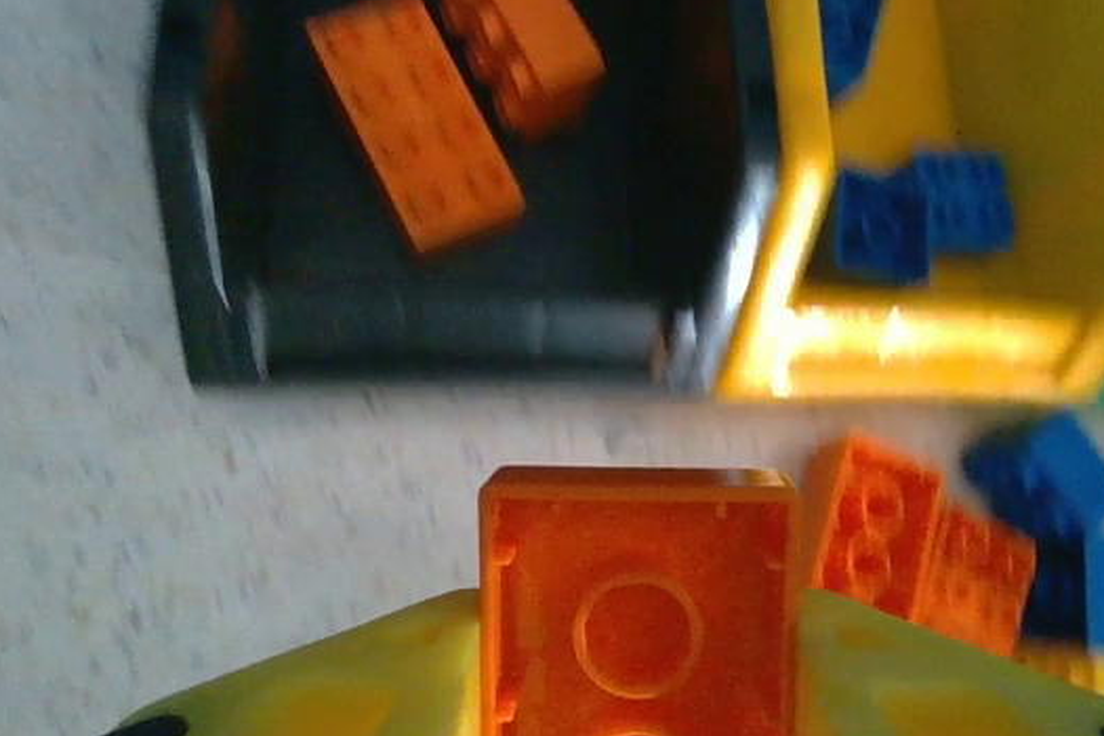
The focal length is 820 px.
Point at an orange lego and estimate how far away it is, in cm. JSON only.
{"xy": [427, 141], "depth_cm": 20.9}
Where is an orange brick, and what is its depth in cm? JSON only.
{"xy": [978, 579], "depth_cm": 22.9}
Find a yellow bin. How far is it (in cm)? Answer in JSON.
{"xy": [1027, 43], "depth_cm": 25.5}
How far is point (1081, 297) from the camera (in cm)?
23.1
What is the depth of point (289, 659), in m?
0.07
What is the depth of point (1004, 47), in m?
0.27
